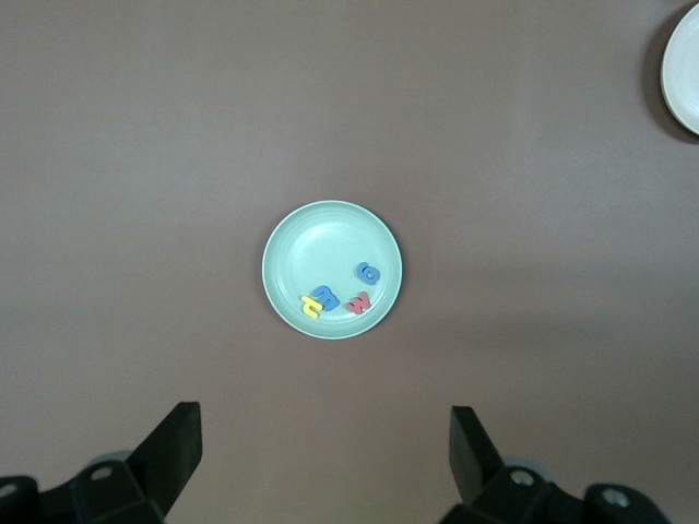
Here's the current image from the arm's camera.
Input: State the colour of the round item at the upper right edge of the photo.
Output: It is white.
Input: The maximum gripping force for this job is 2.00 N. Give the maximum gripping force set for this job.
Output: 2.00 N
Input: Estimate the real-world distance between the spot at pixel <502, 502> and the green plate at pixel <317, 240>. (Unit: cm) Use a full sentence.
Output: A straight line from the spot at pixel <502, 502> to the green plate at pixel <317, 240> would be 53.9 cm long.
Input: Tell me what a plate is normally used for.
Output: Holding or serving food.
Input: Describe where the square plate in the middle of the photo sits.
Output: The plate in the middle is round, not square, and it sits on the plain brownish surface.
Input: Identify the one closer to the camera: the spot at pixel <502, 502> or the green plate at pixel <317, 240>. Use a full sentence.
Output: Weighing the spot at pixel <502, 502> against the green plate at pixel <317, 240> for camera distance, the nearer is the spot at pixel <502, 502>.
